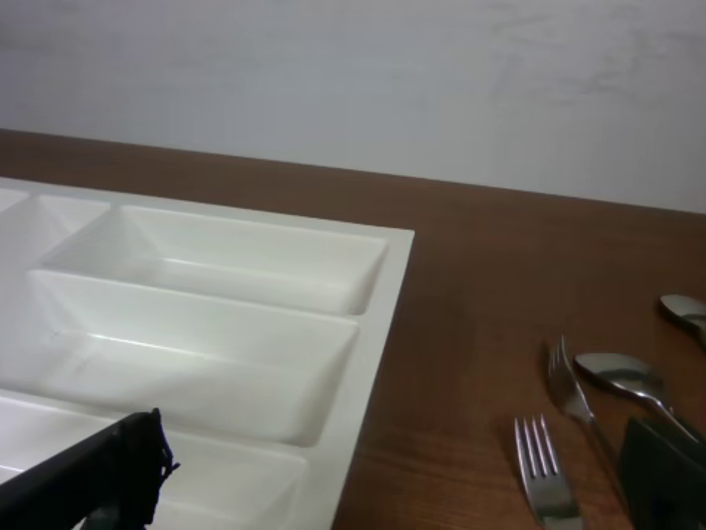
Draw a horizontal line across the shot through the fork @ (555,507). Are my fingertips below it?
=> No.
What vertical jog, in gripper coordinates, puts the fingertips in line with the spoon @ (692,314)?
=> It's 136 mm down in the gripper's frame.
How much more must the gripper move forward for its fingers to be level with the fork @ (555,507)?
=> 109 mm.
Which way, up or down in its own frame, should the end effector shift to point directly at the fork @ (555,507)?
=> It's down in the gripper's frame.
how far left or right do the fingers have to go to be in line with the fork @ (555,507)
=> Looks like 90 mm to the right.
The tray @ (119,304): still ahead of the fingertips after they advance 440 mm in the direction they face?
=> No.
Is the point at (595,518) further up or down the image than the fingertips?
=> The point at (595,518) is further down in the image.
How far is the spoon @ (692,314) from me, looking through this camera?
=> Roughly 404 mm from the viewpoint.
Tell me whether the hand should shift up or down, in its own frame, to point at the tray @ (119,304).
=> Move the gripper down.
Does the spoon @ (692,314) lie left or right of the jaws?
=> Hmm, right.
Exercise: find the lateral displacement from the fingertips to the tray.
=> About 191 mm to the left, I think.
